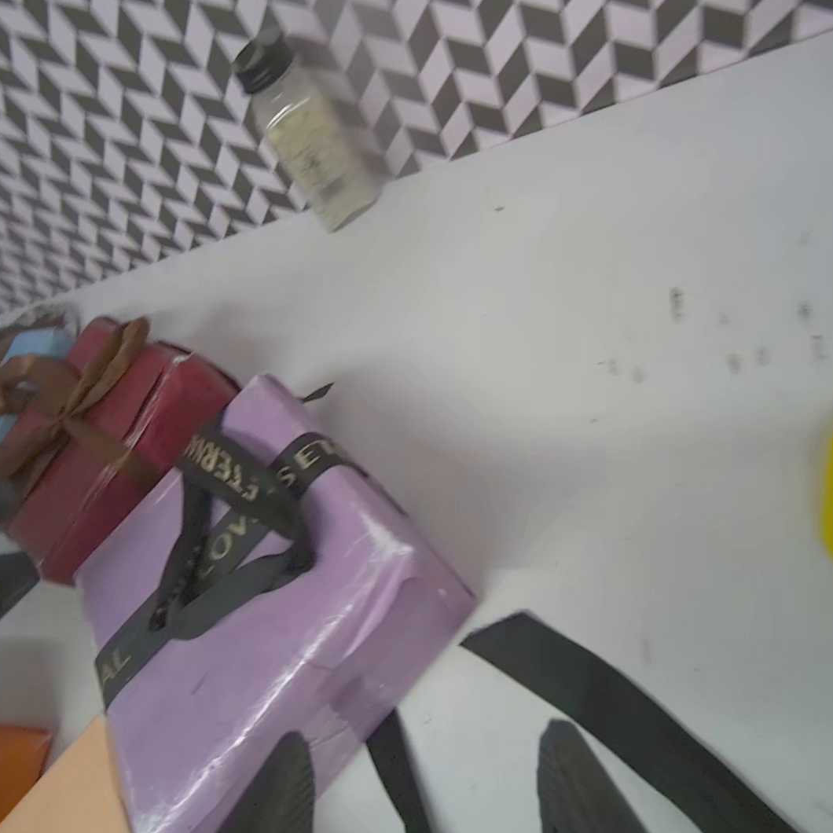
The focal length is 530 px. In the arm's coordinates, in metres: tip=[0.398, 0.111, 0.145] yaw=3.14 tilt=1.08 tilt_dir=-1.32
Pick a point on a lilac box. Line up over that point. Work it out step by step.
Lilac box: pixel (310, 662)
Going straight down, the gripper lands at: (547, 781)
Error right in the image ≈ -0.061 m
Error up in the image ≈ 0.030 m
Image right, in the arm's axes = (cos(yaw), sin(yaw)) = (cos(3.14), sin(3.14)) = (-1.000, 0.002)
Image up, in the arm's axes = (-sin(yaw), cos(yaw)) = (-0.002, -1.000)
Move = error right × image right + error up × image up = -0.061 × (-1.000, 0.002) + 0.030 × (-0.002, -1.000) = (0.061, -0.030) m
Goal = tip + move = (0.398, 0.111) + (0.061, -0.030) = (0.459, 0.081) m
Length of the move = √(0.061² + (-0.030)²) = 0.068 m
Already lined up (within 0.02 m)? 0.068 ≥ 0.02, so no
